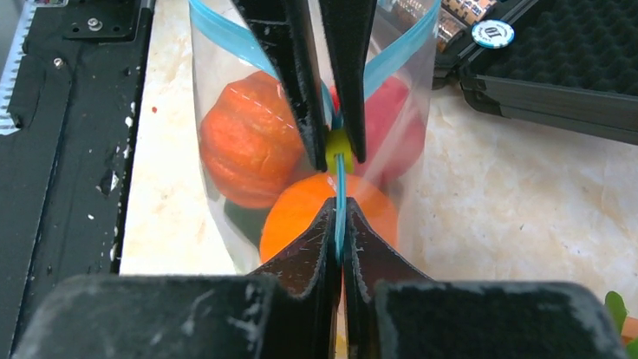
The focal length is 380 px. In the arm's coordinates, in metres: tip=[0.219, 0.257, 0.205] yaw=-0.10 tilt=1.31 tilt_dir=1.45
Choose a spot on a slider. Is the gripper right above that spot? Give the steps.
Slider: at (337, 151)
Where the gripper would land: (321, 273)
Error right in the image ~ -0.004 m
Error up in the image ~ 0.005 m
Image right, in the arm's axes = (cos(yaw), sin(yaw)) = (cos(-0.10), sin(-0.10)) = (0.995, -0.100)
Image up, in the arm's axes = (-sin(yaw), cos(yaw)) = (0.100, 0.995)
Move = error right * image right + error up * image up = -0.004 * (0.995, -0.100) + 0.005 * (0.100, 0.995) = (-0.003, 0.005) m
New position = tip + move = (0.219, 0.257) + (-0.003, 0.005) = (0.216, 0.262) m
Distance to move = sqrt((-0.003)**2 + 0.005**2) = 0.006 m
Lined up (within 0.02 m)? 0.006 < 0.02, so yes
